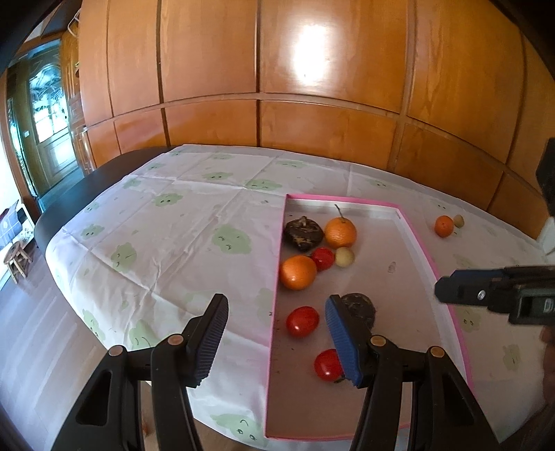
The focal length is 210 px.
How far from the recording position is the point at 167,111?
1.876ft

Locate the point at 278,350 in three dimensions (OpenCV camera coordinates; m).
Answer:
(0.003, 0.094, 0.168)

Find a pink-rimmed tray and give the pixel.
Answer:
(392, 295)

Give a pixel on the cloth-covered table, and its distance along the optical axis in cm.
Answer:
(173, 243), 27.0 cm

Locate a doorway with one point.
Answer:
[49, 115]

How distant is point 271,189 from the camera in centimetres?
36.9

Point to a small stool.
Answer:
(17, 258)

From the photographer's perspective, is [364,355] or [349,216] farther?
[349,216]

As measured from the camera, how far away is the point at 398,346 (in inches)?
6.42

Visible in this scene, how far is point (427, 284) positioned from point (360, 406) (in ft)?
0.540

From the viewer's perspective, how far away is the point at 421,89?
317mm

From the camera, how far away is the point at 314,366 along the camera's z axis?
0.156 meters

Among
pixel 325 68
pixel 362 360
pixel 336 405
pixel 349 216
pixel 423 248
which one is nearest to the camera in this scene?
pixel 362 360

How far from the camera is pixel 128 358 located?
0.060 meters

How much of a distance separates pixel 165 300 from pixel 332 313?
0.180m

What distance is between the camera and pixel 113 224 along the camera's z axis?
30.4 centimetres

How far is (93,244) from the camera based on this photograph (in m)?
0.263

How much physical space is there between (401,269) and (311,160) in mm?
348

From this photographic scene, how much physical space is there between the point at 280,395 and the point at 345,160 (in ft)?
1.786

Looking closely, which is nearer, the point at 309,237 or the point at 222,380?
the point at 222,380

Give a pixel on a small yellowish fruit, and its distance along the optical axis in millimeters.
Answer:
[344,257], 230 millimeters

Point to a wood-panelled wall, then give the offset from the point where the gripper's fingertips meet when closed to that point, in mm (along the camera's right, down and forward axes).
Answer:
(312, 121), offset (97, -345, 353)

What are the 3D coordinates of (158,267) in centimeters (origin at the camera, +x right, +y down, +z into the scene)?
(-14.5, 3.2, 23.5)
